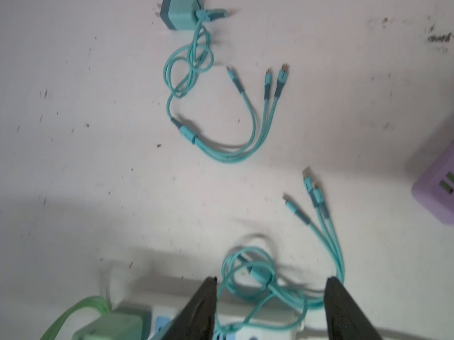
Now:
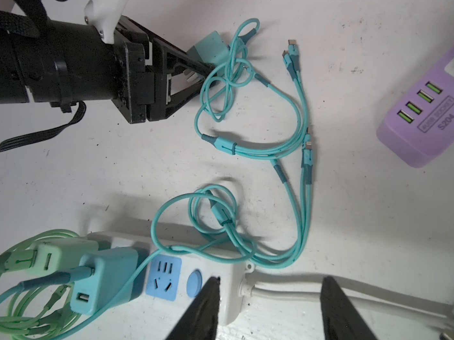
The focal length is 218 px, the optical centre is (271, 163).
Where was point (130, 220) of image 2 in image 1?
[162, 280]
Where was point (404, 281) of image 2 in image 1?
[442, 330]
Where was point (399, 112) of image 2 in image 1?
[441, 182]
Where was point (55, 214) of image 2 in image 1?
[66, 273]
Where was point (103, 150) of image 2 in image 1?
[117, 199]
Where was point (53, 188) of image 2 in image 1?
[59, 242]
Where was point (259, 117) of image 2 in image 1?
[293, 169]
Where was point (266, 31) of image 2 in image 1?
[293, 76]
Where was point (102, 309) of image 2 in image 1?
out of view
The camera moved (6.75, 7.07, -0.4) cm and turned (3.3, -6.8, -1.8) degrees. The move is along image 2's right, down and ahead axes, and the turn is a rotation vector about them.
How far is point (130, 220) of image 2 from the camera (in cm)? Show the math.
In image 1: (162, 280)
Lens distortion: small, but non-square pixels can throw off triangulation
Estimated depth ~ 25.9 cm
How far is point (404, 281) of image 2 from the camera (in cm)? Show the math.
In image 1: (442, 330)
Lens distortion: small, but non-square pixels can throw off triangulation
Estimated depth ~ 17.4 cm
